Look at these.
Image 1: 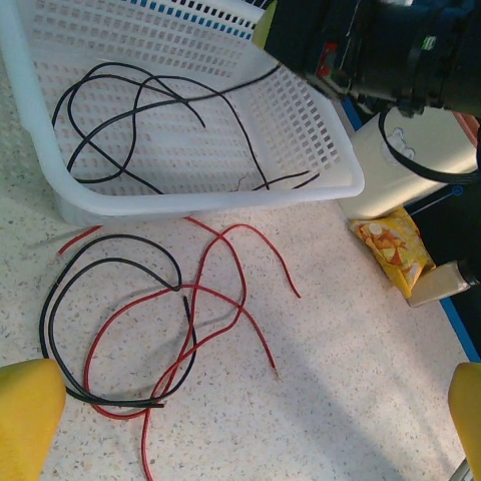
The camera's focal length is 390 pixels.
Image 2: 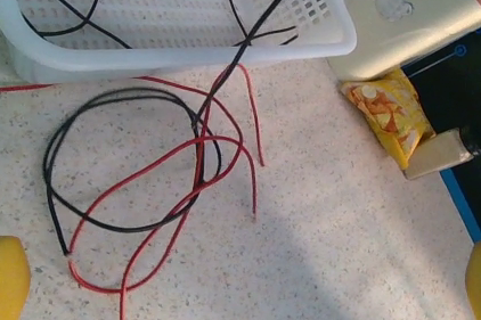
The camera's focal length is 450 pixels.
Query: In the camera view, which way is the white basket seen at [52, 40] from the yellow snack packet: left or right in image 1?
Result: left
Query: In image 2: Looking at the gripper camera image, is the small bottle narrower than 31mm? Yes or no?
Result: no
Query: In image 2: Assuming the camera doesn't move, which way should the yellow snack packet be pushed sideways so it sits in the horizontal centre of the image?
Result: left
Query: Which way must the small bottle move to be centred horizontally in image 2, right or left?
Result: left
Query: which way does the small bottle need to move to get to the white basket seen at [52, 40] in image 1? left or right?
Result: left
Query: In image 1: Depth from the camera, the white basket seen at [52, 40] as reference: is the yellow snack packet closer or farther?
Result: farther
